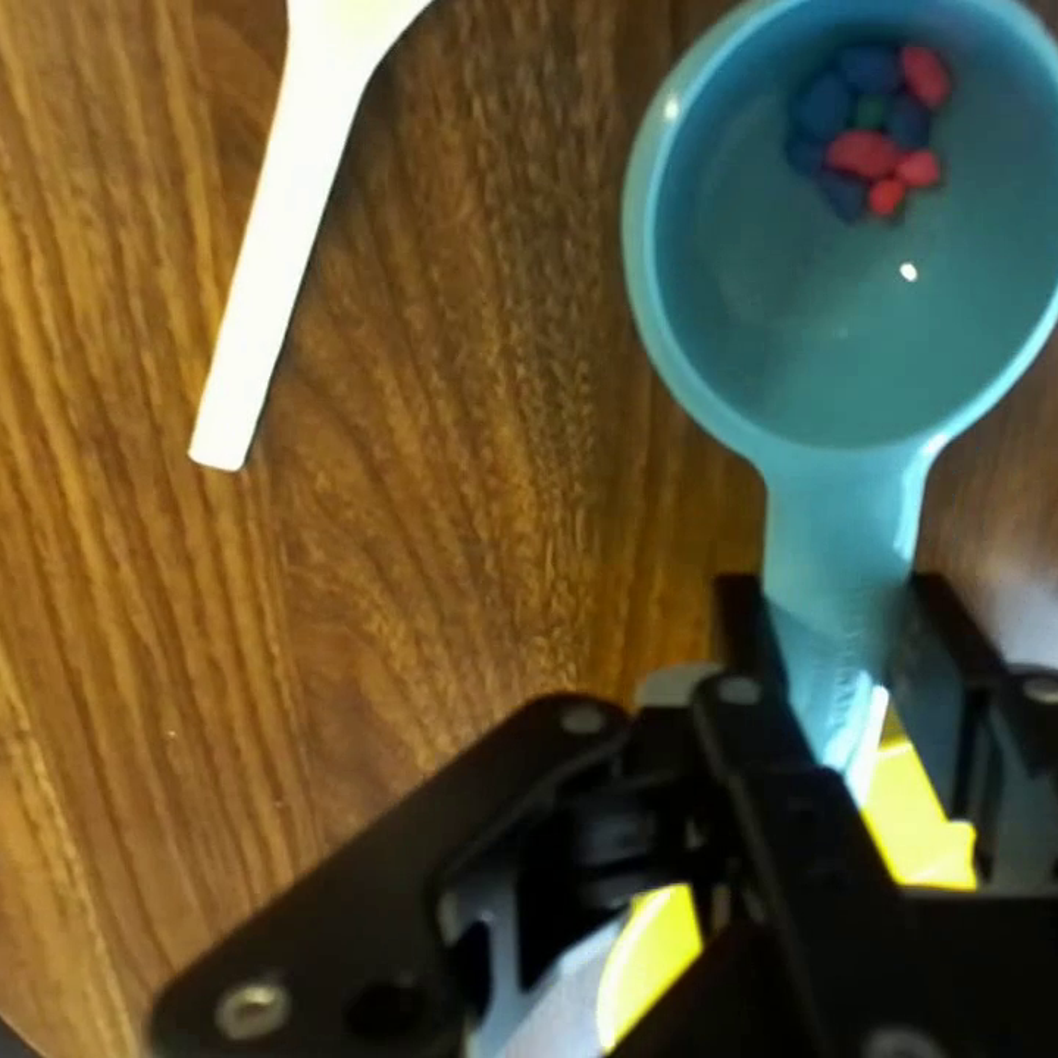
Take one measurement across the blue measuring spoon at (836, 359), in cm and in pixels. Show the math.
Real span ≈ 5.4 cm
Edge pixels: (624, 273), (979, 418)
Span in pixels = √((979 - 624)² + (418 - 273)²) = 383 px
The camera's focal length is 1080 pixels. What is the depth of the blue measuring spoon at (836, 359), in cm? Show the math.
Distance = focal length × real span / span in pixels = 1080 × 5.4 / 383 = 15.2 cm
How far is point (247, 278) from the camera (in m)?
0.21
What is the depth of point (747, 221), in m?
0.17
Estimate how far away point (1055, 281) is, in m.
0.15
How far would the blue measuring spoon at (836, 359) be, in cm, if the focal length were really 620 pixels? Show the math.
Distance = focal length × real span / span in pixels = 620 × 5.4 / 383 = 8.7 cm
